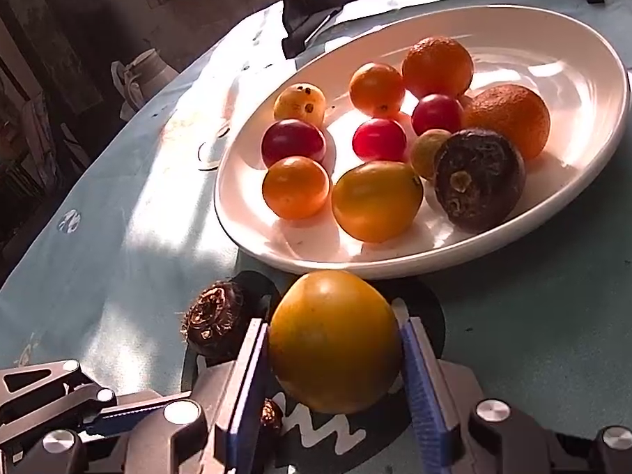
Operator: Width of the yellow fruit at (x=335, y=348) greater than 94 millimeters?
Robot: No.
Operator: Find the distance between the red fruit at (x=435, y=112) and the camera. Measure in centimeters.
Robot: 22 centimeters.
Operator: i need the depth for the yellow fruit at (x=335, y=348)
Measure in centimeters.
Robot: 11 centimeters.
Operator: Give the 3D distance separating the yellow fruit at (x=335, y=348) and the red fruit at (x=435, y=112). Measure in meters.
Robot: 0.16 meters.
